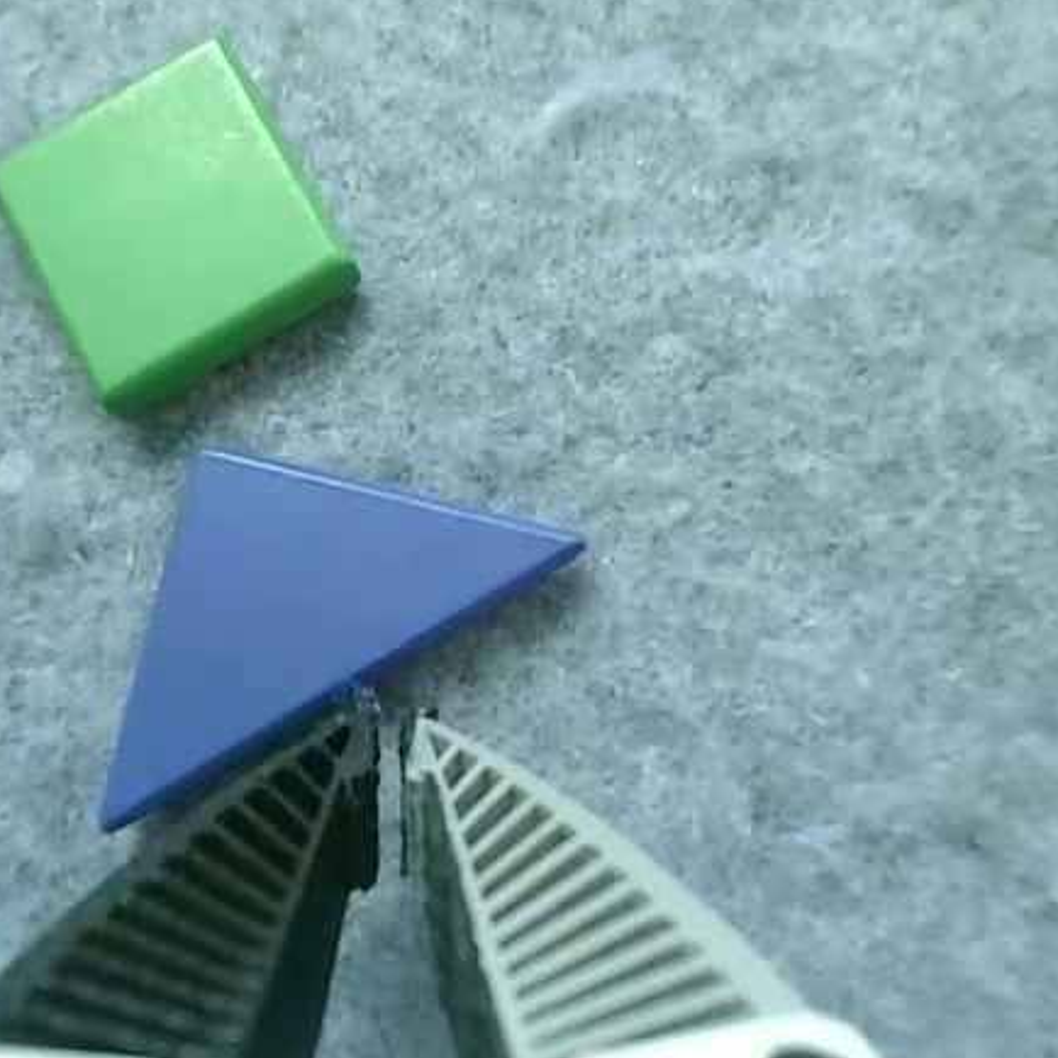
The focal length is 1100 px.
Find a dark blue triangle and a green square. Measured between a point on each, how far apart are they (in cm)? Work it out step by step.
Dark blue triangle: at (305, 608), depth ~ 12.7 cm
Green square: at (169, 215), depth ~ 13.4 cm
Offset in the image plane ~ 5.1 cm
Depth offset = 13.4 - 12.7 = 0.7 cm
Distance = sqrt(offset in the image plane**2 + depth offset**2) = sqrt(5.1**2 + 0.7**2) = 5.1 cm
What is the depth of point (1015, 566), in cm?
12.9
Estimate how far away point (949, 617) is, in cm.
12.9
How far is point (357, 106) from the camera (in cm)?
14.3
